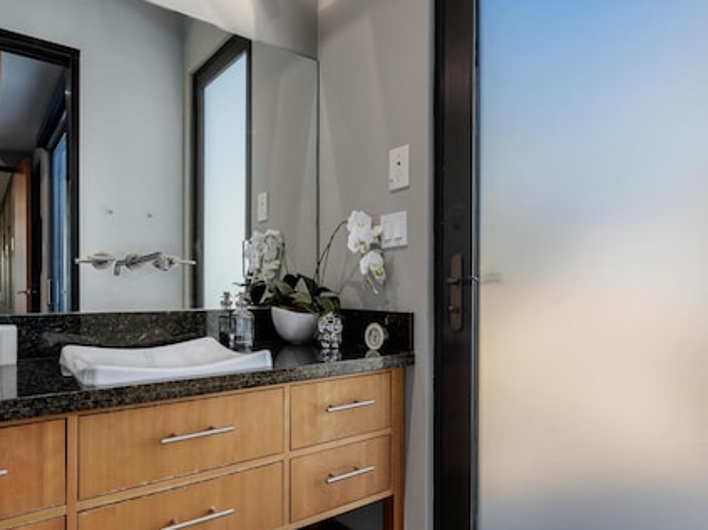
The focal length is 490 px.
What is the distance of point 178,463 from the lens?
3.46 ft

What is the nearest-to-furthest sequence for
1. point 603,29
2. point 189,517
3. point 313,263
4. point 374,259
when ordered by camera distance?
point 189,517
point 603,29
point 374,259
point 313,263

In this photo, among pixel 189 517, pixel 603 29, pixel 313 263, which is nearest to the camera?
pixel 189 517

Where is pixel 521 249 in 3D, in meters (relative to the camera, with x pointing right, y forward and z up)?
(0.44, 1.40, 0.04)

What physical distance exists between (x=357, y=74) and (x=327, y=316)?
0.90m

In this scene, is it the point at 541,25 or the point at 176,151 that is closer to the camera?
the point at 541,25

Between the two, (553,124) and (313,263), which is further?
(313,263)

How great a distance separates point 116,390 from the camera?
37.5 inches

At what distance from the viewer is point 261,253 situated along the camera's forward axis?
75.7 inches

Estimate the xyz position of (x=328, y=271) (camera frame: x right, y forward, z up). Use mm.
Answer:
(-108, 1967, -30)

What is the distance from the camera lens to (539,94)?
4.57 feet

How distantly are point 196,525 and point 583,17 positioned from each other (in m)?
1.53

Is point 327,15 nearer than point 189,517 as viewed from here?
No

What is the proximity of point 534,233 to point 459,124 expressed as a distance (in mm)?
409

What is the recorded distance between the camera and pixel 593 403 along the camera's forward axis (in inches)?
48.9

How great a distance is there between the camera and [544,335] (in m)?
1.34

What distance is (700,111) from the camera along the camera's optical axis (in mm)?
1107

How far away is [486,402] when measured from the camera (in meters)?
1.45

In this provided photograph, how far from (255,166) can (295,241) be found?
1.11 feet

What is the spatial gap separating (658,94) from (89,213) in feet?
5.04

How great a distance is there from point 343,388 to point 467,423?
1.24 feet

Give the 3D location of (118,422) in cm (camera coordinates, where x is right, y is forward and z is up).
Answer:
(-50, 96, -33)

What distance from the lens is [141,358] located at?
4.49 ft
